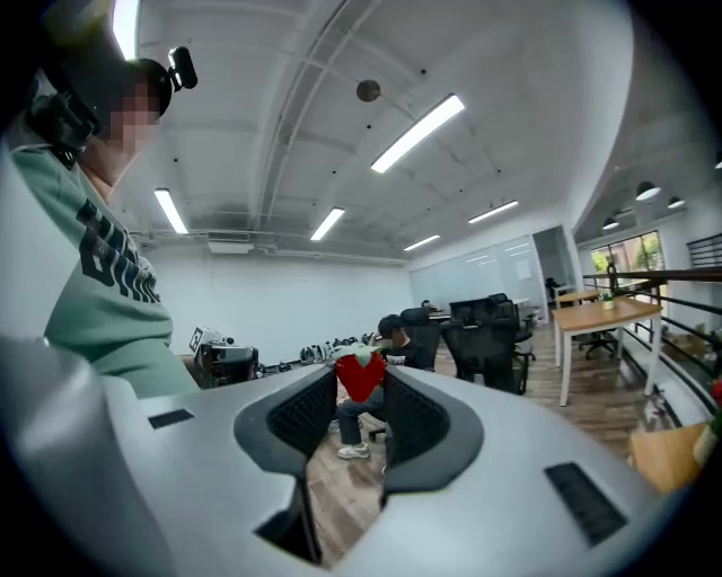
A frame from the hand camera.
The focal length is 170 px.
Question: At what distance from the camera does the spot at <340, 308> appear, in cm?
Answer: 500.1

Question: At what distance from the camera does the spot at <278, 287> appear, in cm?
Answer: 412.9

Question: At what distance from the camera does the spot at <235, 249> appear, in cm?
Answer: 334.6

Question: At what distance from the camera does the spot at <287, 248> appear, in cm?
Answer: 394.7

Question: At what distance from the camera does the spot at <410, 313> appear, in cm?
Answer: 155.7

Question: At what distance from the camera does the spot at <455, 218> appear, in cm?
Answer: 489.3

